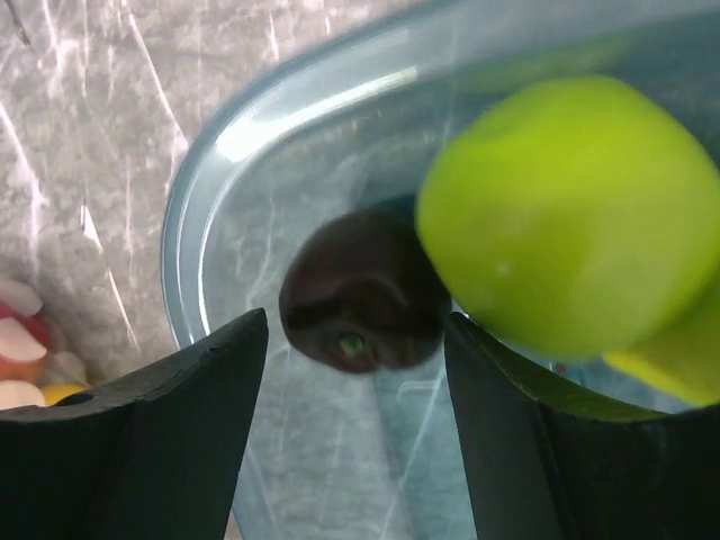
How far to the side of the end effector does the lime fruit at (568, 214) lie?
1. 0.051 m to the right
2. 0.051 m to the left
1
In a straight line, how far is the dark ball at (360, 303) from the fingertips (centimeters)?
1.3 cm
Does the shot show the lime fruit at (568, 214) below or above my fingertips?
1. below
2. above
2
